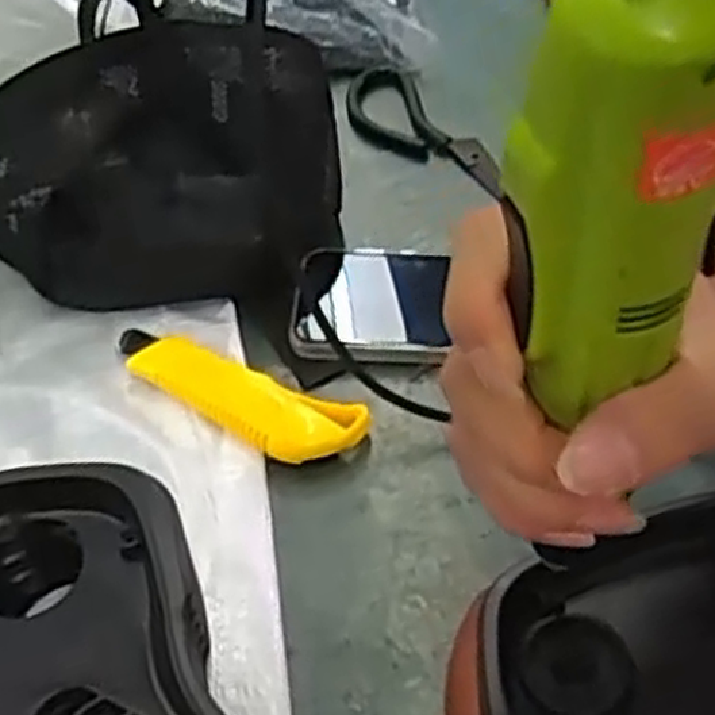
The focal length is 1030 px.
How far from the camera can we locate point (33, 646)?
39.6 cm

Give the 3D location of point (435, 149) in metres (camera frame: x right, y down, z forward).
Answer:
(0.051, -0.136, 0.669)

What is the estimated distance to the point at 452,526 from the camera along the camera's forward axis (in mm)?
491

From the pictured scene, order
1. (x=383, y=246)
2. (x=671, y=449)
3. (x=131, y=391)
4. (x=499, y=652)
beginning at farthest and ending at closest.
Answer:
(x=383, y=246)
(x=131, y=391)
(x=499, y=652)
(x=671, y=449)

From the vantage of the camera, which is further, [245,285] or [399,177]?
[399,177]

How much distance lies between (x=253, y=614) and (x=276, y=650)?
0.063 feet

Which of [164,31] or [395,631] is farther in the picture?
[164,31]

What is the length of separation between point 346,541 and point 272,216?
0.185 meters

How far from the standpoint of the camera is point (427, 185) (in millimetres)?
654

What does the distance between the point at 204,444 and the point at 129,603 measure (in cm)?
13.1

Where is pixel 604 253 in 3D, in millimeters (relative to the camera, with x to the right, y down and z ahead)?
(56, -24, 233)

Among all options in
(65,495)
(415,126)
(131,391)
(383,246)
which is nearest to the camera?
(65,495)

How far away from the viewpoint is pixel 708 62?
19.2cm

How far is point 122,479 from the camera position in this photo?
0.411 m

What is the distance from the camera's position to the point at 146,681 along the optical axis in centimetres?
37.9

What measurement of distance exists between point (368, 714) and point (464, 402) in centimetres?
19.7

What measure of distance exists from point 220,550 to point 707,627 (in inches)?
8.37

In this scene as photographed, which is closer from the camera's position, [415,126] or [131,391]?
[131,391]

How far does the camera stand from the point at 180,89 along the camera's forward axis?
0.587m

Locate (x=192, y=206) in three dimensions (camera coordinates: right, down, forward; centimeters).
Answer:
(-8.9, -8.2, 55.6)

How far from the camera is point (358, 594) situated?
0.470 meters

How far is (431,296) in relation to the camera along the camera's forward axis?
1.870ft
